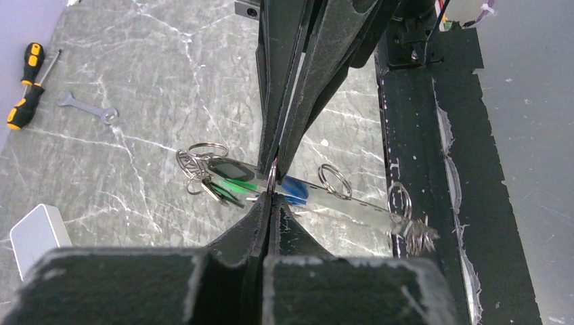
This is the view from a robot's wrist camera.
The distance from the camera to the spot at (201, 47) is 51.7 cm.
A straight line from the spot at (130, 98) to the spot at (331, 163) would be 38.4 cm long.
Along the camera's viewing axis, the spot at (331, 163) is 37.2 cm out.
